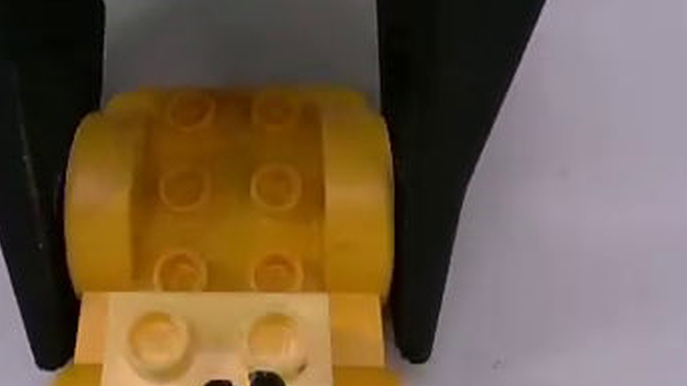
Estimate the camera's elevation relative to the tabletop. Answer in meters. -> 0.148
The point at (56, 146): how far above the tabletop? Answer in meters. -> 0.041
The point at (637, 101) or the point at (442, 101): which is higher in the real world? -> point at (442, 101)
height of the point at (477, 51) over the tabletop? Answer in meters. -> 0.058
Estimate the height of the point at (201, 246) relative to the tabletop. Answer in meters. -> 0.036
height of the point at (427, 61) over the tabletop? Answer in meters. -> 0.056
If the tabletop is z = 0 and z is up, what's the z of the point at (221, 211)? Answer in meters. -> 0.036
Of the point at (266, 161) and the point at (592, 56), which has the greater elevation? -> point at (266, 161)
